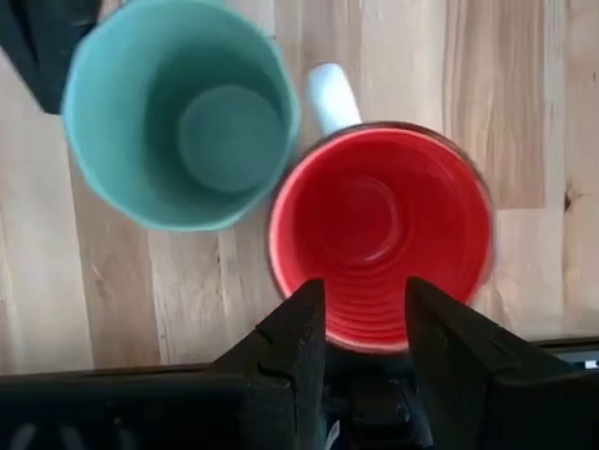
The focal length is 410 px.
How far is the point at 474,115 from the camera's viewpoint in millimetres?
241

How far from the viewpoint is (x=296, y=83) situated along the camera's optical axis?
245 mm

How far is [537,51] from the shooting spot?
0.236 meters

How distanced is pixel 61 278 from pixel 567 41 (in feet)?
1.135

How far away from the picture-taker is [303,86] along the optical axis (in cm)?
24.5

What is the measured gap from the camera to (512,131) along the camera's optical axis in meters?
0.241

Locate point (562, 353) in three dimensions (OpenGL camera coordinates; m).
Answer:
(0.164, -0.080, -0.238)

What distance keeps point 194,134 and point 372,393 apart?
177 millimetres

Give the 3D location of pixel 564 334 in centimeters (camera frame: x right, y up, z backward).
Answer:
(17.5, -7.2, -25.1)

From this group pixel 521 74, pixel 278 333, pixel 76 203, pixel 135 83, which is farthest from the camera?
pixel 76 203

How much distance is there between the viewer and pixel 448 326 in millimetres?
74

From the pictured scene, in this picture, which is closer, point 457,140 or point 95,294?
point 457,140

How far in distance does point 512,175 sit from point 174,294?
22.6cm

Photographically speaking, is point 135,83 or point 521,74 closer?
point 135,83

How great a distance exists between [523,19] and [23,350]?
37.5 centimetres

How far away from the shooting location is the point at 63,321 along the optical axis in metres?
0.267

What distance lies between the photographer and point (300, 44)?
9.56 inches

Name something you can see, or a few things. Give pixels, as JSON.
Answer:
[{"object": "red mug", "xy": [379, 231]}]
